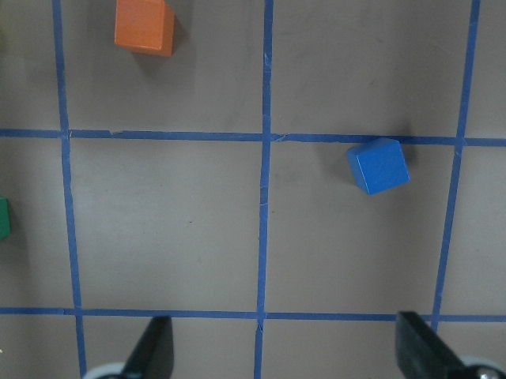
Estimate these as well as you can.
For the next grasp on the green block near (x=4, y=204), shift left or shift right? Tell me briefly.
Looks like left.
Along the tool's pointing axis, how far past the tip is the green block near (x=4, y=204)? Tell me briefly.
Close to 0.300 meters.
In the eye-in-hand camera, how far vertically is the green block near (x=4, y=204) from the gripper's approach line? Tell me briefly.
Roughly 0.005 meters up.
